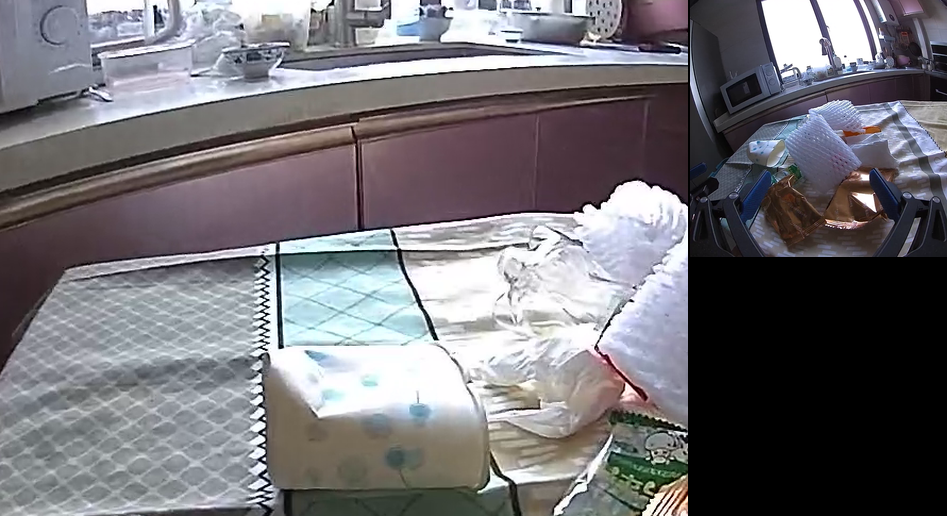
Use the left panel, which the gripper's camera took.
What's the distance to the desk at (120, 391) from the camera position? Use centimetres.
30.4
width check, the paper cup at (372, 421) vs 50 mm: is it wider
yes
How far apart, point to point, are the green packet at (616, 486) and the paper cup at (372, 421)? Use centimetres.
9.2
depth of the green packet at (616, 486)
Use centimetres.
23.0
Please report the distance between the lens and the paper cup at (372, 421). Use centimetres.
22.5
